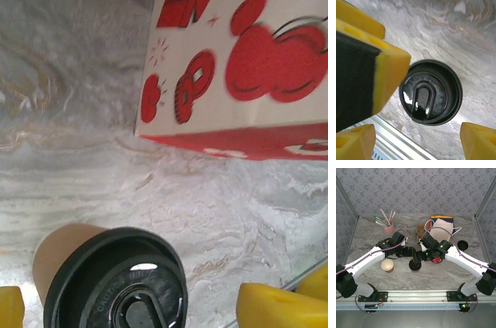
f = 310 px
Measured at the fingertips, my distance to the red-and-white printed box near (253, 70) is 14.4 cm.
